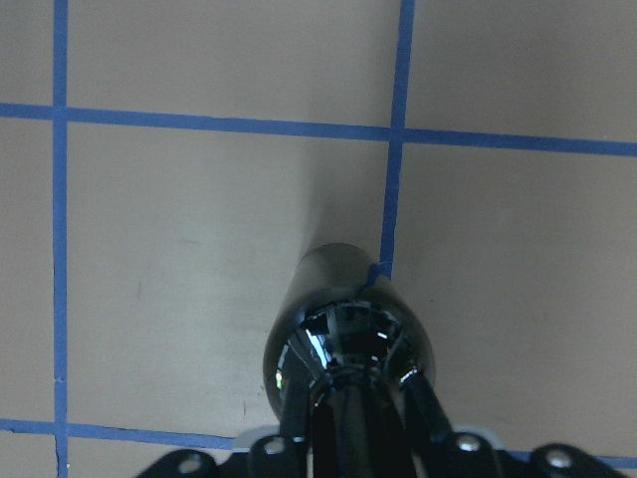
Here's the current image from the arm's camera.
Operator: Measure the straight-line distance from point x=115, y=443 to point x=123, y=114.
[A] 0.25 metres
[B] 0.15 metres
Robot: A
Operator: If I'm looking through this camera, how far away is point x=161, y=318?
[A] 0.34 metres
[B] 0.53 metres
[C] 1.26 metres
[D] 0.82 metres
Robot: A
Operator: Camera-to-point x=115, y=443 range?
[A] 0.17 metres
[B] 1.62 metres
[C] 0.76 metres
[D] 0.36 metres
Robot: D
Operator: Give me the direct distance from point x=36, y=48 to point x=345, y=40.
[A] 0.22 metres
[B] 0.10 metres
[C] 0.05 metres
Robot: A
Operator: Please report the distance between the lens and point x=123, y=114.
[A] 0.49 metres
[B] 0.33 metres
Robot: B
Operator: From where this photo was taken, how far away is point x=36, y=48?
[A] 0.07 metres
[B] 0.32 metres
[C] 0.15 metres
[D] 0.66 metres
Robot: B
